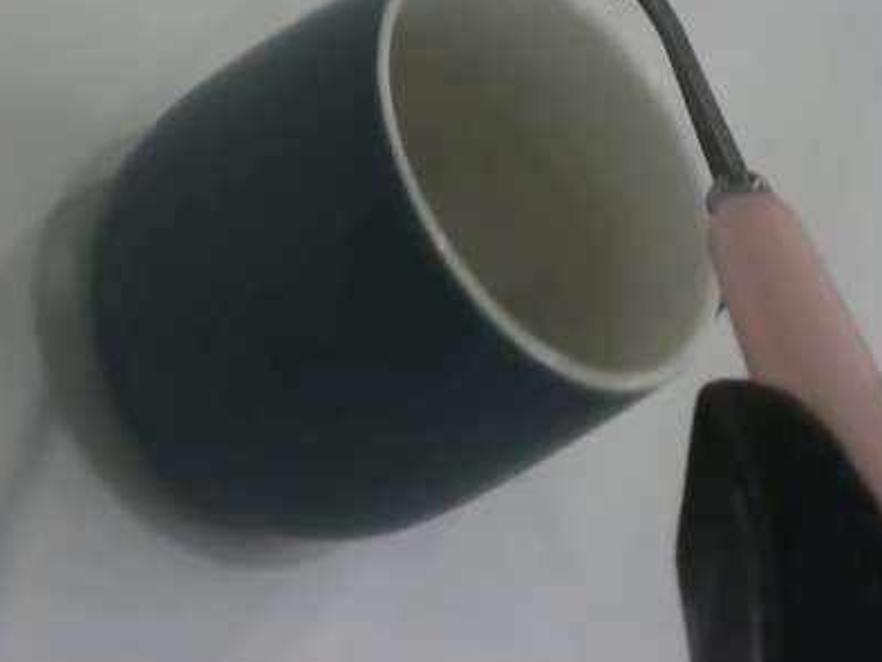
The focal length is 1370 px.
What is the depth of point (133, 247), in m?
0.244
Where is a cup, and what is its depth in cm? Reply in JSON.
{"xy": [401, 251], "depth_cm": 20.1}
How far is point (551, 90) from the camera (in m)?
0.254
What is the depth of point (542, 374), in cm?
20.4
